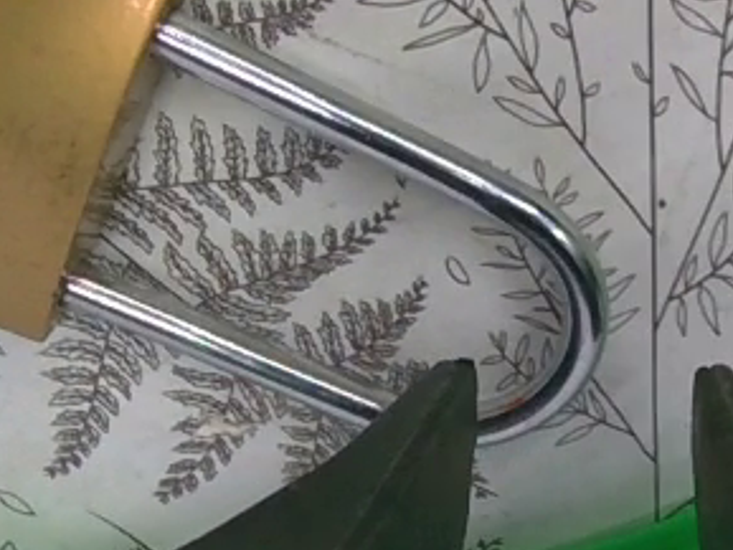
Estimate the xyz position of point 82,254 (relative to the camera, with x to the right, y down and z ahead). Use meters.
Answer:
(-0.039, -0.003, 0.169)

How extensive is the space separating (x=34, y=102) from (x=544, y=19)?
62 mm

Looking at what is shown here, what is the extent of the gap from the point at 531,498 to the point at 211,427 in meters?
0.052

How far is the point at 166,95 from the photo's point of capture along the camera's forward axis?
154 mm

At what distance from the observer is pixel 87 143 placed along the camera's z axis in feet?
0.463

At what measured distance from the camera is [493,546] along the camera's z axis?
0.183 metres

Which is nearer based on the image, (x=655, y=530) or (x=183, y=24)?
(x=183, y=24)

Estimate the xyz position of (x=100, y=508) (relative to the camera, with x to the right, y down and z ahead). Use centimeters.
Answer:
(-4.2, 3.8, 19.3)

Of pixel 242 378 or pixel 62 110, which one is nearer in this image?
pixel 62 110

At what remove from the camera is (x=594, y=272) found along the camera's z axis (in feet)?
0.500

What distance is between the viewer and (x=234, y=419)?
17.9 cm

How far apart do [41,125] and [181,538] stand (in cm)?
8.2

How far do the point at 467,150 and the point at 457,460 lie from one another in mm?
43

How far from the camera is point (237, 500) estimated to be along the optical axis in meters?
0.187

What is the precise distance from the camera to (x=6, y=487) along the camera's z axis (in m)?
0.195

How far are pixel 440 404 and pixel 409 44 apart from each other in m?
0.049

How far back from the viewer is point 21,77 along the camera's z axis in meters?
0.139

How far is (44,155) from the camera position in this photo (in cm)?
14.3

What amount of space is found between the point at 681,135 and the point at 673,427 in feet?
0.159

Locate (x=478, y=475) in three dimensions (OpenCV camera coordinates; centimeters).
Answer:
(1.8, 3.2, 17.6)
